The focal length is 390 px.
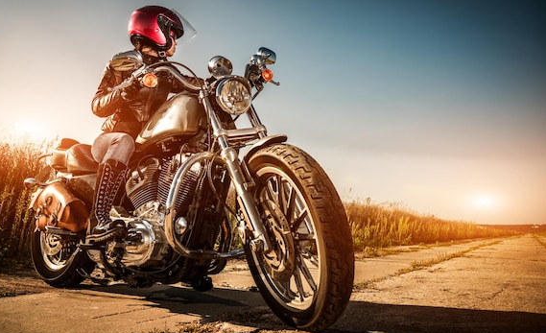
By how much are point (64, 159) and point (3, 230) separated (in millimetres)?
2056

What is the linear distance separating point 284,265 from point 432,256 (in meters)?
5.01

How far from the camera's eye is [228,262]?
5.01m

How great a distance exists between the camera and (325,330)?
72.2 inches

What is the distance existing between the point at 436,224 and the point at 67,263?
1742cm

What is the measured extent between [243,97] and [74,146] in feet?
5.79

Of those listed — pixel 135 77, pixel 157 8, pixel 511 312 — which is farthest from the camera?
pixel 157 8

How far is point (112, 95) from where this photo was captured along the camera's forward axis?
2842 mm

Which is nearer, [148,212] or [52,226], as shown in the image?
[148,212]

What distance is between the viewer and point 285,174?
190cm

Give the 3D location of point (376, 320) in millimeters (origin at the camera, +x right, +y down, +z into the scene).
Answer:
(533, 789, 2022)

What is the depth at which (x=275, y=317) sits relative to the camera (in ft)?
6.99

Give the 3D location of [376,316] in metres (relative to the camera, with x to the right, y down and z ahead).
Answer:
(0.56, 0.80, 2.11)

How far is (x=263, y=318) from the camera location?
2.10 m

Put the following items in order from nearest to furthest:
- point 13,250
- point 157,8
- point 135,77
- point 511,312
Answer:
point 511,312, point 135,77, point 157,8, point 13,250

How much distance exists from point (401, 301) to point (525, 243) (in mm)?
12871

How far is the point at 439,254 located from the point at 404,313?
14.4ft

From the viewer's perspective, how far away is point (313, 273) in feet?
11.5

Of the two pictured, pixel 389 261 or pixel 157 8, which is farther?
pixel 389 261

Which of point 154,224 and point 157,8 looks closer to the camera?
point 154,224

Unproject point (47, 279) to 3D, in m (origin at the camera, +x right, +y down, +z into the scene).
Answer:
(-1.88, 0.95, 3.29)

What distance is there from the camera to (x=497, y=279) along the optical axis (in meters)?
3.41

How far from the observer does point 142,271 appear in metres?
2.47
